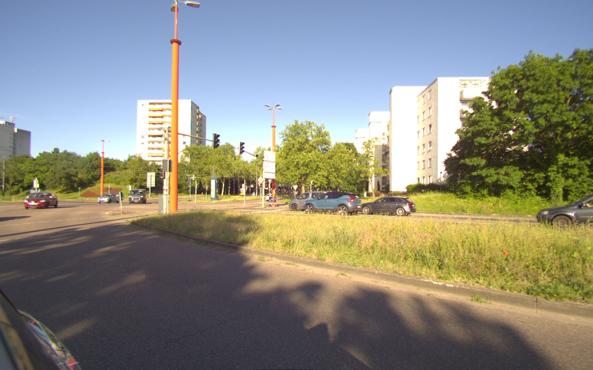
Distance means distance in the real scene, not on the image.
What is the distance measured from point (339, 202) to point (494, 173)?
1660cm

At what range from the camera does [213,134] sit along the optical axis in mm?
24747

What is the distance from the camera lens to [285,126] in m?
63.2

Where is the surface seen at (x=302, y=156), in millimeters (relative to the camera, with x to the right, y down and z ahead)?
(2030, -5288, 60381)

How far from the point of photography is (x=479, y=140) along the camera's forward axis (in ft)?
86.0

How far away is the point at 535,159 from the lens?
2893 cm

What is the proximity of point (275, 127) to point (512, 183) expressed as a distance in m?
25.8

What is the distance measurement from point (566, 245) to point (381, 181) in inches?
2944

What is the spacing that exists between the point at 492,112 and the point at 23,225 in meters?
32.2

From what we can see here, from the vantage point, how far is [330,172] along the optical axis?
6041cm

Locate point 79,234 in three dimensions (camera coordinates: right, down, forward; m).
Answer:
(-7.16, 1.65, 10.38)

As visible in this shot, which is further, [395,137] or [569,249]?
[395,137]

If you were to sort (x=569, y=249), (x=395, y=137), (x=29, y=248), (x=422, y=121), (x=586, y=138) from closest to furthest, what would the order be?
(x=569, y=249) < (x=29, y=248) < (x=586, y=138) < (x=422, y=121) < (x=395, y=137)

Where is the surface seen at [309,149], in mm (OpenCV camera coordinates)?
(3436, -6619, 60756)

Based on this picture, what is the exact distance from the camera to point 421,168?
54.3 meters

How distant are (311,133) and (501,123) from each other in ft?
127

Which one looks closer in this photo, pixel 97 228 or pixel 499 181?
pixel 97 228

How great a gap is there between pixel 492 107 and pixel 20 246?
3137 centimetres

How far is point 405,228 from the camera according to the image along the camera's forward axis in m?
6.30

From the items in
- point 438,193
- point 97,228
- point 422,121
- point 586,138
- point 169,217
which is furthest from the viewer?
point 422,121

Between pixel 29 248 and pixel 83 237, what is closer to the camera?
pixel 29 248

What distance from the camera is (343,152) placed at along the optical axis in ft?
203

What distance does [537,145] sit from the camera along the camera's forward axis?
28.1m
